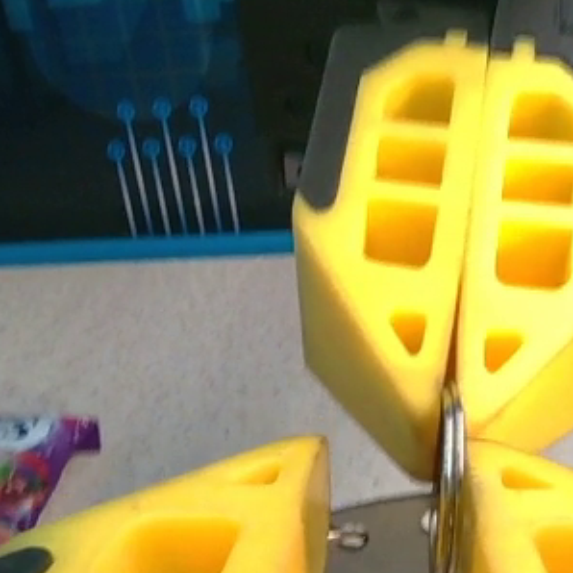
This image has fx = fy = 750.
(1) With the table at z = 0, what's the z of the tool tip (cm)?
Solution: 23.6 cm.
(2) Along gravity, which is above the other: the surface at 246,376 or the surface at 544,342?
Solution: The surface at 544,342.
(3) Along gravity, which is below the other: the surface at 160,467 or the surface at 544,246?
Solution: The surface at 160,467.
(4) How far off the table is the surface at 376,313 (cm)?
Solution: 25.2 cm.
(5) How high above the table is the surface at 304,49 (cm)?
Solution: 27.6 cm.
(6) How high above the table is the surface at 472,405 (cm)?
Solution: 24.4 cm.
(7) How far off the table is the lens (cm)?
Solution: 30.3 cm.
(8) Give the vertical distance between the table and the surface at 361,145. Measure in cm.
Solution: 26.8 cm.
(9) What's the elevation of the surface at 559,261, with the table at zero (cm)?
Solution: 25.3 cm.
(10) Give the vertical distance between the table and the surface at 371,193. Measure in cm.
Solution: 26.3 cm.
